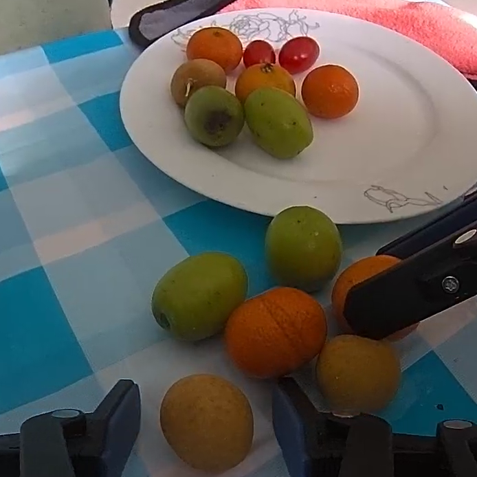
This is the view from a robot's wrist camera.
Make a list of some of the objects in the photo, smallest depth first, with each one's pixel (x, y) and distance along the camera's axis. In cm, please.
brown round fruit: [207, 420], 14.5 cm
brown round fruit: [355, 374], 15.1 cm
green fruit: [194, 301], 16.9 cm
green fruit: [304, 248], 18.0 cm
green fruit: [278, 122], 22.4 cm
green fruit: [214, 116], 22.9 cm
brown round fruit: [193, 75], 24.9 cm
red cherry tomato: [258, 52], 27.7 cm
red cherry tomato: [299, 54], 27.7 cm

